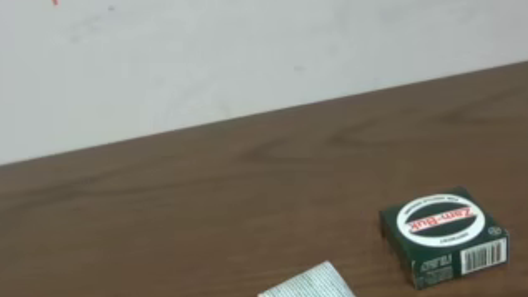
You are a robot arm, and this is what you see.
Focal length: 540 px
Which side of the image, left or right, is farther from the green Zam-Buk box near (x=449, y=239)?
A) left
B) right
A) left

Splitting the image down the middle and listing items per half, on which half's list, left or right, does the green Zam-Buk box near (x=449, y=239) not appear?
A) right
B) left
B) left

